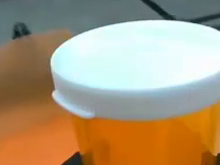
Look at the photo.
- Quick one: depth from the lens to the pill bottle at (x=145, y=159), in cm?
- 7.4 cm.
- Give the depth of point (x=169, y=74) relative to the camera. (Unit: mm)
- 69 mm.
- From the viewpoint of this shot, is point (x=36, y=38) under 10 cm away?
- No.
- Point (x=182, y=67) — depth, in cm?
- 7.1 cm.
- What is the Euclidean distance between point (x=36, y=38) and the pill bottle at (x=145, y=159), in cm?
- 17.3 cm.
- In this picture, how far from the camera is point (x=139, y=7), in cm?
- 257.7 cm.
